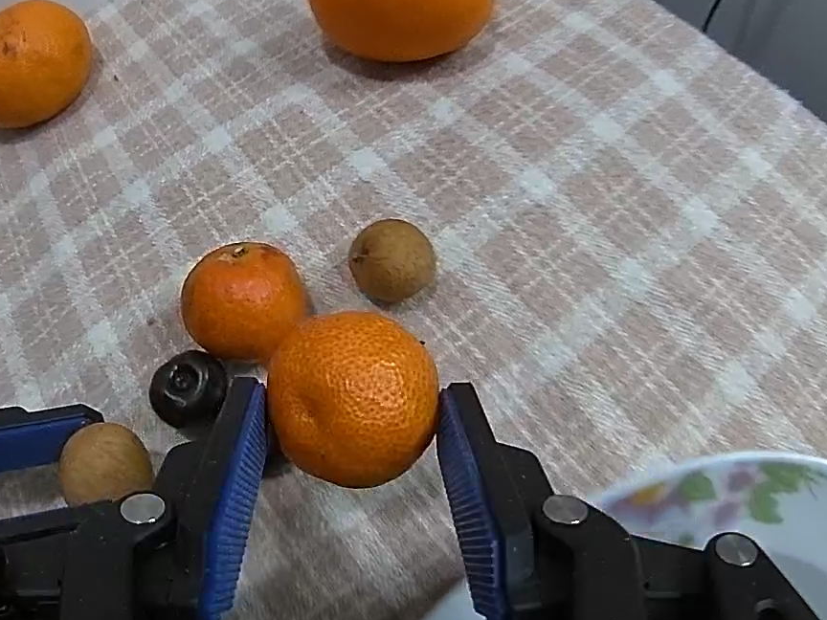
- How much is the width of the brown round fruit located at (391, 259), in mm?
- It's about 26 mm across.
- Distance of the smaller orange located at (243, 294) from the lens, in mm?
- Estimated at 168 mm.
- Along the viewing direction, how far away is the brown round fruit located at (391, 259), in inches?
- Estimated at 6.8 in.
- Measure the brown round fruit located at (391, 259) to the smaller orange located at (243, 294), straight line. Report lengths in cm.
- Best guess: 4.4 cm.
